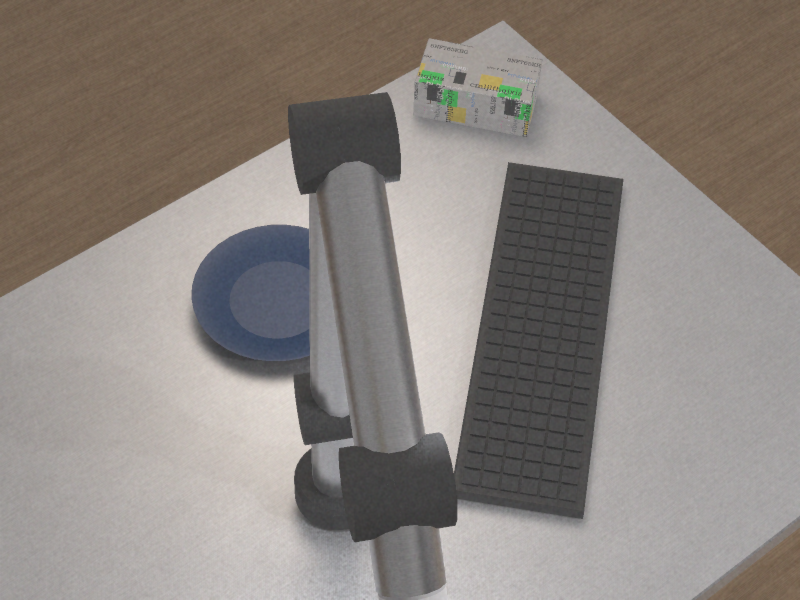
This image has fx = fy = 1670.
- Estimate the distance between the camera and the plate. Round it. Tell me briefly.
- It's roughly 177 cm from the lens.
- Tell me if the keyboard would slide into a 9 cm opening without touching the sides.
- Nope.
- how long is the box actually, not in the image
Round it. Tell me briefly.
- Best guess, 14 cm.
